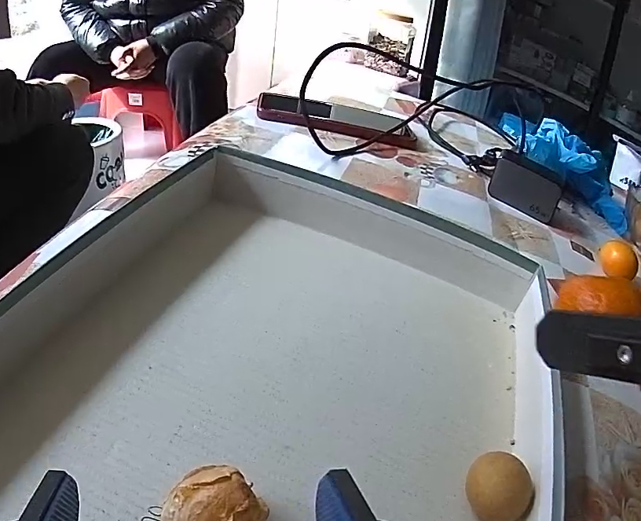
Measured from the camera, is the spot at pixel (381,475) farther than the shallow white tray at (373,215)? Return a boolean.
False

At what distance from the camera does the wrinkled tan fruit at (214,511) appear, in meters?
0.113 m.

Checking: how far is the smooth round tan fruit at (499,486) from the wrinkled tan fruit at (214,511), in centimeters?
9.8 cm.

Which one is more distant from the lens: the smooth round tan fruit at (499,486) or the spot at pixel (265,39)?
The spot at pixel (265,39).

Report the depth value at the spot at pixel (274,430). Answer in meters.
0.166 m.

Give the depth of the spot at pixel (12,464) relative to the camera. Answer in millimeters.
125 mm.

